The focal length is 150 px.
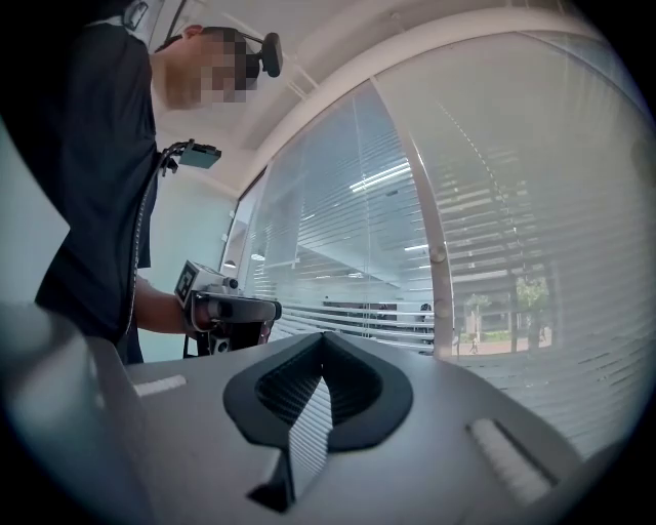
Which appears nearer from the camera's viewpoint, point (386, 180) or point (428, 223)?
point (428, 223)

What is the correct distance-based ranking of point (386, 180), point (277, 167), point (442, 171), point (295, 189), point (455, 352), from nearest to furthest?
1. point (455, 352)
2. point (442, 171)
3. point (386, 180)
4. point (295, 189)
5. point (277, 167)

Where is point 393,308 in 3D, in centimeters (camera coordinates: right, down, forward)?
(14.2, 10.4, 29.8)

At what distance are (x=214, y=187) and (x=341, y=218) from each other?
199.8cm

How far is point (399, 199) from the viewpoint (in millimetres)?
339

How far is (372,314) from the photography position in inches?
13.05

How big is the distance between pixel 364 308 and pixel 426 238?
0.207 metres

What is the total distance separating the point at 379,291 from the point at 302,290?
0.922ft

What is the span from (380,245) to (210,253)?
1.830m

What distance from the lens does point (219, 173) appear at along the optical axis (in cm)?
171.5

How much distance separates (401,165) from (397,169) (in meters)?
0.015

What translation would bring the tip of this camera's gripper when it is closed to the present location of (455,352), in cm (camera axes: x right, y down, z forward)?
(21.3, 9.6, 7.2)

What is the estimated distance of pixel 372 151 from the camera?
0.447 metres

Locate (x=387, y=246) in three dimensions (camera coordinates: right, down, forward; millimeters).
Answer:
(146, -26, 341)

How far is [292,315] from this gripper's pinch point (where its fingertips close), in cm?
46.5

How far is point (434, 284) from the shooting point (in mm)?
231

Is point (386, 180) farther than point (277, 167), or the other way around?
point (277, 167)

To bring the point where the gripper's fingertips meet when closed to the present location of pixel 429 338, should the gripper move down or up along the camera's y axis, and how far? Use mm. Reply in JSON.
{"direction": "down", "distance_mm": 89}

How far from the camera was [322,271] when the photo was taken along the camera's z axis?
489 millimetres

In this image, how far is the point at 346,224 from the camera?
46.5 cm

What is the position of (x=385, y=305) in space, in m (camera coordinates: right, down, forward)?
(0.132, 0.102, 0.313)

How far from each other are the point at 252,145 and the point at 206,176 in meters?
0.944

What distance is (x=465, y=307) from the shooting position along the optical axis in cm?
18.9

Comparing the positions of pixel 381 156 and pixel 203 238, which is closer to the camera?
pixel 381 156

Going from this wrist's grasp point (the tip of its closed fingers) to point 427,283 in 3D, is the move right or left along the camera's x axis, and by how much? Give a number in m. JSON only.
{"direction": "right", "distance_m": 0.198}

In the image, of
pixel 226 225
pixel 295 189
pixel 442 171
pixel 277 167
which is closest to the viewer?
pixel 442 171

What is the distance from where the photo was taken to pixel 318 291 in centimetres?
47.7
